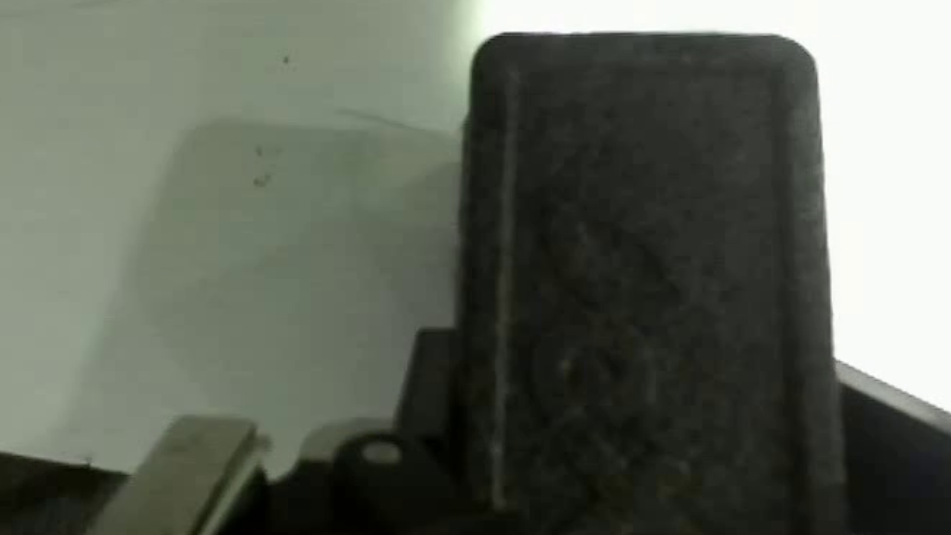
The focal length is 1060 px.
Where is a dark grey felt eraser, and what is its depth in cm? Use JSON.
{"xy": [643, 312], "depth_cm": 14.2}
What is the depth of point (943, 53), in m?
0.211
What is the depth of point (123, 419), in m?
0.189
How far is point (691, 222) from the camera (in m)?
0.146
